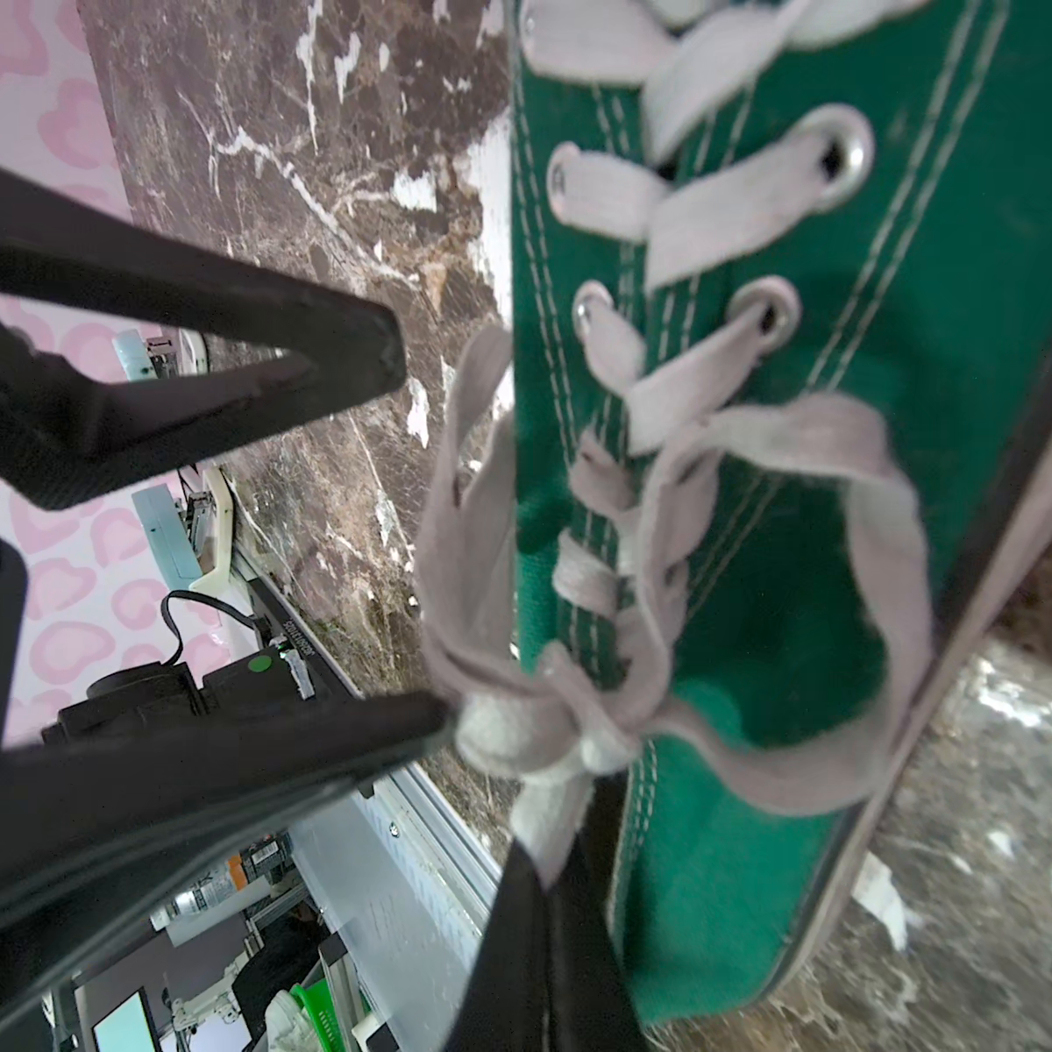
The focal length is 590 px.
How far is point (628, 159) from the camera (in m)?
0.076
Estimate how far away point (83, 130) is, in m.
0.480
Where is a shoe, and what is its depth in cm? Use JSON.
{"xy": [877, 228], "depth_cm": 6.7}
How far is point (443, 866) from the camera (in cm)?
35.3
